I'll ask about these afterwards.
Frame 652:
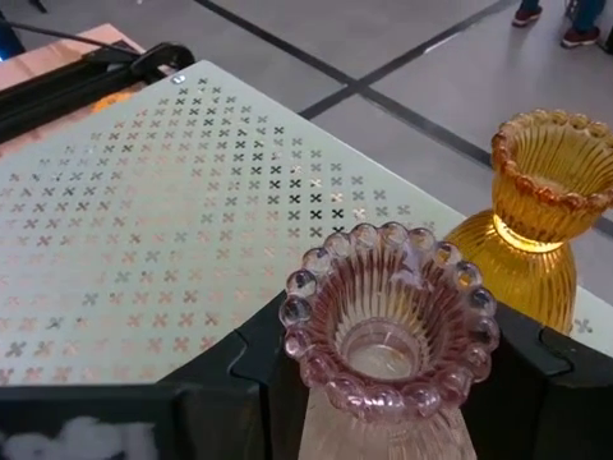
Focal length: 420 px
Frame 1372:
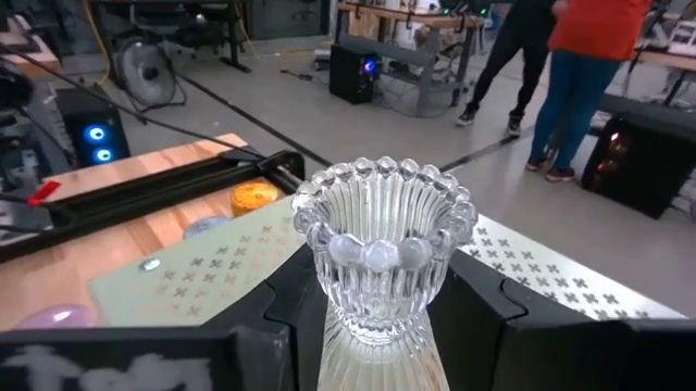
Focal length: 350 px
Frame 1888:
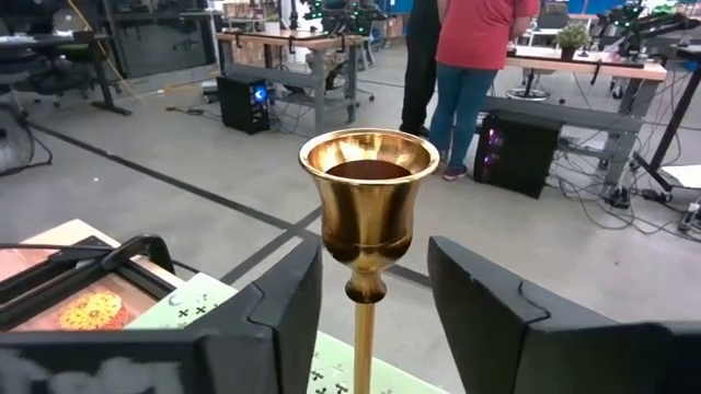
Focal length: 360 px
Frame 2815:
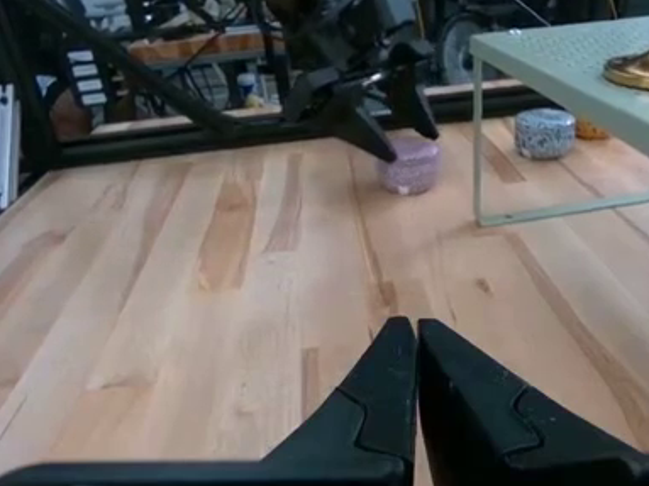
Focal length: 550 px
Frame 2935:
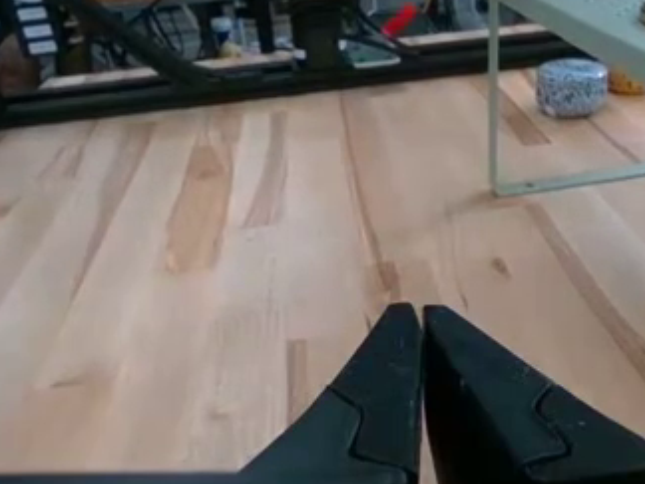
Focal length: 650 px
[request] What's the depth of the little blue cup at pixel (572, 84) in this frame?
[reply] 53.9 centimetres
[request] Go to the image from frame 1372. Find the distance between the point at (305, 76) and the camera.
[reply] 394.3 centimetres
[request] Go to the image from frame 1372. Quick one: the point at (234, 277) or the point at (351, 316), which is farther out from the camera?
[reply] the point at (234, 277)
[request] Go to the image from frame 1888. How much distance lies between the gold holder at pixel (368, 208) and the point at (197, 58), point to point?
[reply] 555.7 centimetres
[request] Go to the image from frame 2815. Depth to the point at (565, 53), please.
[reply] 30.8 centimetres
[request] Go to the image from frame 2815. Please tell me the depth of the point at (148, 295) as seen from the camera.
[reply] 42.1 centimetres
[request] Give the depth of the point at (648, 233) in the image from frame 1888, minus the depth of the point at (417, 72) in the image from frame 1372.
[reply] -132.8 centimetres
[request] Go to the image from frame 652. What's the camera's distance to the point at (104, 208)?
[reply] 22.8 centimetres
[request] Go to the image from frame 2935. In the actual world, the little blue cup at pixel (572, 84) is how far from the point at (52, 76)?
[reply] 58.8 centimetres
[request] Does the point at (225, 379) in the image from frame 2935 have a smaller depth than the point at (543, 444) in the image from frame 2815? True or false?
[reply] false
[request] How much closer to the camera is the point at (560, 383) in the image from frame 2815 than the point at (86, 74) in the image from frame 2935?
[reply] 48.3 centimetres
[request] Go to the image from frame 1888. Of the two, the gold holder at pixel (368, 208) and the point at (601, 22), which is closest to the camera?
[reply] the gold holder at pixel (368, 208)
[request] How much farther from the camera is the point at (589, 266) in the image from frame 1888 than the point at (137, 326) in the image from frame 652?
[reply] 158.0 centimetres
